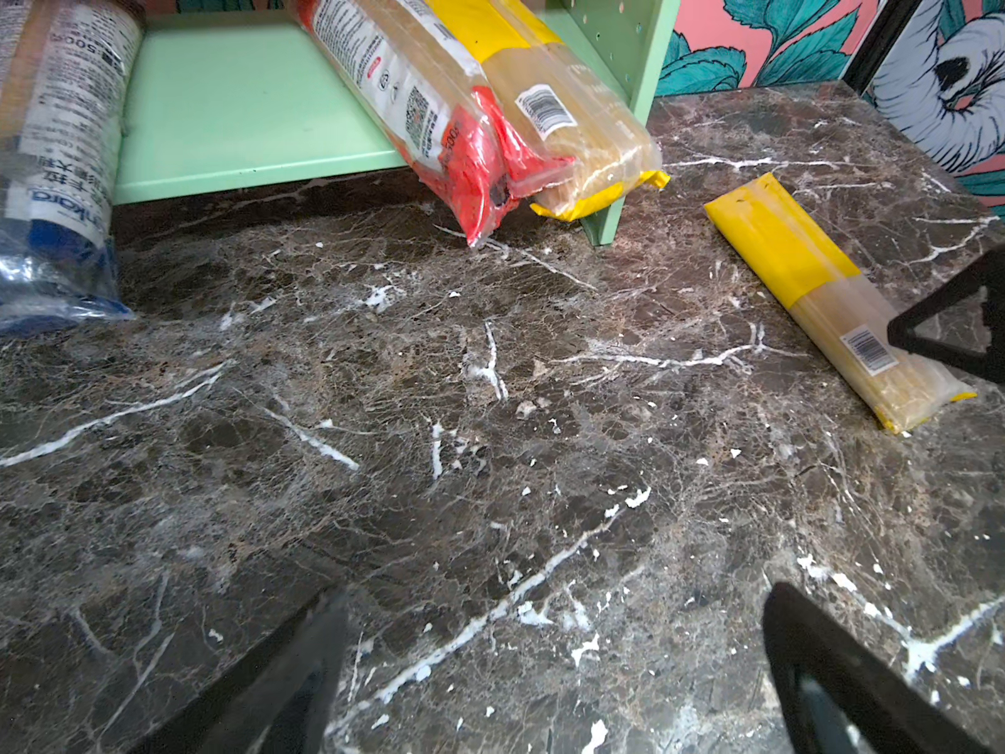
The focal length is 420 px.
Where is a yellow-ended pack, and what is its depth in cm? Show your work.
Location: (838, 307)
Edges: (728, 193), (933, 413)
Size in the image = √((933 − 728)² + (413 − 193)²) = 301 px
Real size ≈ 25.4 cm
Distance from the camera = focal length × real size / size in the image = 420 × 25.4 / 301 = 35.4 cm
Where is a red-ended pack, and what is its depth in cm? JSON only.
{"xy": [403, 64], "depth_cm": 23.2}
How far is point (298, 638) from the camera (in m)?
0.08
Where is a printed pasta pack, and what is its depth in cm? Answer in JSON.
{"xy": [562, 108], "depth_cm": 24.3}
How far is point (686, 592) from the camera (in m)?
0.27
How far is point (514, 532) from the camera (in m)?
0.28
